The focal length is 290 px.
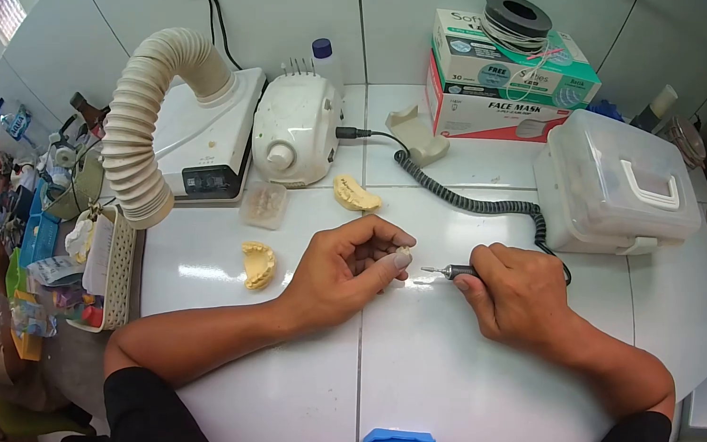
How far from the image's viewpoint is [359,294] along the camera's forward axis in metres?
0.253

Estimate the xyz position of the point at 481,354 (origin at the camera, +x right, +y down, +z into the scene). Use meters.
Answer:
(0.138, 0.147, 0.271)

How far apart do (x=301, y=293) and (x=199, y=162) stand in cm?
21.4

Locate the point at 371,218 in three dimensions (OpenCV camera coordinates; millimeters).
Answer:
(17, -3, 268)

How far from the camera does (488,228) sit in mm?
335

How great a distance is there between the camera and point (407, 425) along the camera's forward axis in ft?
0.850

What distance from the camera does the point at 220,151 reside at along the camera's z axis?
1.084ft

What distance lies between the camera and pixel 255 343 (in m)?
0.267

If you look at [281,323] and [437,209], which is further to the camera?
[437,209]

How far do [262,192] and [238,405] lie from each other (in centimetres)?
26.8

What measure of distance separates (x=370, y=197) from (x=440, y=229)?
9.3cm

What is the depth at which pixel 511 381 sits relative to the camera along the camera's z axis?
253mm

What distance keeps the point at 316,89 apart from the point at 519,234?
0.318 meters

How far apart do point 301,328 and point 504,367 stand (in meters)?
0.224

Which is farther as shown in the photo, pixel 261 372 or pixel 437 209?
pixel 437 209

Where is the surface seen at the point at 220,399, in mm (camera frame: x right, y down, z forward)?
(-161, 212, 273)

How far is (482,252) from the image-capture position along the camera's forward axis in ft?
0.881

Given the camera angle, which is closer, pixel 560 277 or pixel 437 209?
pixel 560 277

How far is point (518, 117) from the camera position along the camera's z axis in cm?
32.5

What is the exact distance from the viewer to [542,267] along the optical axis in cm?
24.0

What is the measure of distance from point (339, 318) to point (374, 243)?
3.45 inches
